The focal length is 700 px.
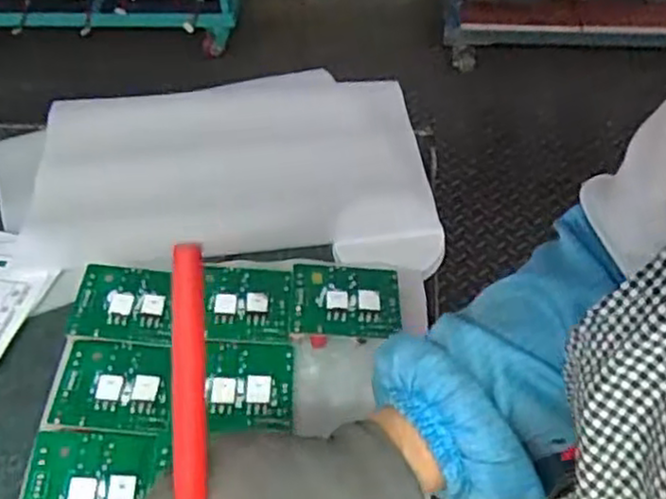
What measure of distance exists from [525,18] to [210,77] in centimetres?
109.7

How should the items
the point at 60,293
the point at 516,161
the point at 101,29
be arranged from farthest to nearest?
the point at 101,29 > the point at 516,161 > the point at 60,293

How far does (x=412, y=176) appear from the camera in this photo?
26.86 inches

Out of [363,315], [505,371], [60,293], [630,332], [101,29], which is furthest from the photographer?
[101,29]

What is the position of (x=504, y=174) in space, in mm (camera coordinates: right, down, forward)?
(445, -195, 1822)

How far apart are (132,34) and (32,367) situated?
2.034 m

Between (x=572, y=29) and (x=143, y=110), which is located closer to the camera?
(x=143, y=110)

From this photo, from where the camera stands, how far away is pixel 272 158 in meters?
0.705

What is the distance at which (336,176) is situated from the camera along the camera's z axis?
67.9cm

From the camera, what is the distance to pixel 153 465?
0.465 m

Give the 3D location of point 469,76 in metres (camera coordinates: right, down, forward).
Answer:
(0.396, -0.503, 2.035)

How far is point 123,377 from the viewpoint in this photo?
50.2cm

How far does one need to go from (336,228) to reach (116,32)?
2109 mm

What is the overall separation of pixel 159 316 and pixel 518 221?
655mm

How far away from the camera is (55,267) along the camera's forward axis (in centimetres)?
62.6

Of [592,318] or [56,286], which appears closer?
[592,318]

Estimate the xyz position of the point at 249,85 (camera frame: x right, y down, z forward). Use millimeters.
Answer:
(-95, -187, 801)

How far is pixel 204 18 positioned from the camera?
90.27 inches

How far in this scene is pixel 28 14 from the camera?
2505 mm

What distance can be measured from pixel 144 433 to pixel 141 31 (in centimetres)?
218.5

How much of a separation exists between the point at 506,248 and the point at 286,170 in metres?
0.448

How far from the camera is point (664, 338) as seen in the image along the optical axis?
0.223 m
